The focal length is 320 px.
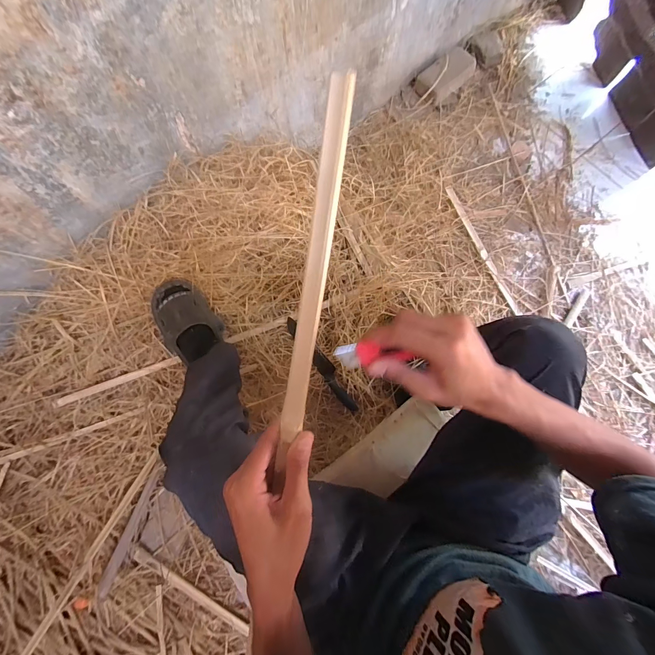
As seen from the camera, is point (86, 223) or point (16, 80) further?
point (86, 223)

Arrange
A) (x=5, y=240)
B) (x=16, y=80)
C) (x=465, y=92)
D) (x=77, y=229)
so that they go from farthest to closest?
(x=465, y=92) → (x=77, y=229) → (x=5, y=240) → (x=16, y=80)

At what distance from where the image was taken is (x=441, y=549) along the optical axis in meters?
0.466

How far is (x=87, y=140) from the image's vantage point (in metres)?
0.632

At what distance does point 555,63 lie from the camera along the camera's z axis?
1.165 metres

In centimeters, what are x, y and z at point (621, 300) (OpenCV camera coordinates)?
(88.9, -8.2, 97.2)

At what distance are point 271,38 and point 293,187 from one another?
305 mm

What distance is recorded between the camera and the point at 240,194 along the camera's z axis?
77.8 cm

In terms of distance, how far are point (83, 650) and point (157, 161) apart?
3.843 ft

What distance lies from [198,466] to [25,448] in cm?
76.5

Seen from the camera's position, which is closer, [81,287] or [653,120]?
[81,287]

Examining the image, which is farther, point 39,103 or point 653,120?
point 653,120

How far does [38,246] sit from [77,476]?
579 millimetres

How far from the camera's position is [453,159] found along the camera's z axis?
108.6 cm

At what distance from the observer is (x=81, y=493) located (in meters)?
0.828

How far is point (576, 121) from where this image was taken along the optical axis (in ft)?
3.642

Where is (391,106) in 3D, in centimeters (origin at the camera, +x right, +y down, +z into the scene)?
(22.7, -78.0, 113.8)

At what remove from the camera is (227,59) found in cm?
68.7

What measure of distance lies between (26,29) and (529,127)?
1.336 meters

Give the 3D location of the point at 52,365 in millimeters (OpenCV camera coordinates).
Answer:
(-710, 99, 831)

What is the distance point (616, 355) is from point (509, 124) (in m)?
0.829

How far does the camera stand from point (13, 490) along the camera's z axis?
81.3 cm

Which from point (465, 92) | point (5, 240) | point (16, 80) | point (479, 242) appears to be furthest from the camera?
point (465, 92)
